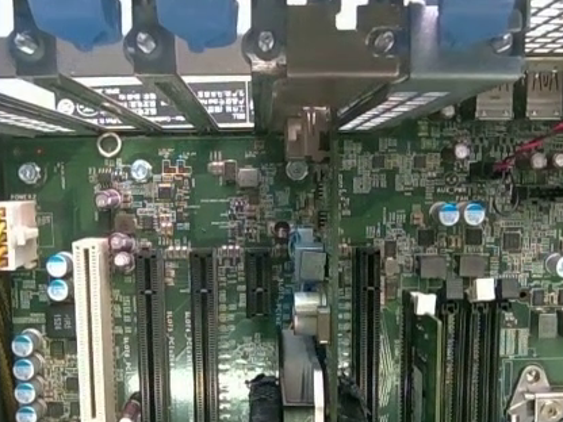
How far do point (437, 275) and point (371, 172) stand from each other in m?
0.046

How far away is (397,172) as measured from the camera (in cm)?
20.3

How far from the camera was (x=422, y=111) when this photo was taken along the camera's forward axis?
0.470 ft

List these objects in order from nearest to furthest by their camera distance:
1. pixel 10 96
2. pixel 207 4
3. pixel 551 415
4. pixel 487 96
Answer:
pixel 207 4
pixel 10 96
pixel 487 96
pixel 551 415

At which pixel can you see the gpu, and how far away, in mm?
[302,417], 131 mm

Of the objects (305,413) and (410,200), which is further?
(410,200)

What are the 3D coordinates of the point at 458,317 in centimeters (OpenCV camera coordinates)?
(6.8, 4.1, 20.5)

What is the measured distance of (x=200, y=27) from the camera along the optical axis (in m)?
0.083

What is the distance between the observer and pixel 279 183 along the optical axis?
202 mm

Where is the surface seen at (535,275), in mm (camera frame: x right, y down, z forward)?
(99, 25, 207)

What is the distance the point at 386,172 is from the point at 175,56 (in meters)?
0.126

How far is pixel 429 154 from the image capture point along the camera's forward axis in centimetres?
20.3

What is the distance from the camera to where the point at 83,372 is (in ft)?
0.630

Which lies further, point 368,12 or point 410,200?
point 410,200

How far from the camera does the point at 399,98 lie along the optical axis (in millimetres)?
112

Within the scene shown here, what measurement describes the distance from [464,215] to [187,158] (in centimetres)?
10.6

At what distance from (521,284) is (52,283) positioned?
178 mm

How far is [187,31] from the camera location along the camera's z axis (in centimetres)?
8.3
